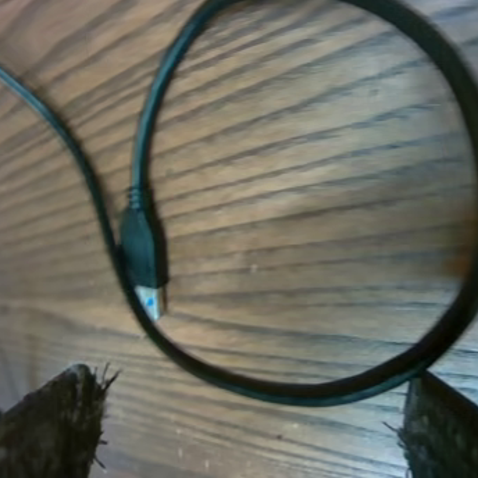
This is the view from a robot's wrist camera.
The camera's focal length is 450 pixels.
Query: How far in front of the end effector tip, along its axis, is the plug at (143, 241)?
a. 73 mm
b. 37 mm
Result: a
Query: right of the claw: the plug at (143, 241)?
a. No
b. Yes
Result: a
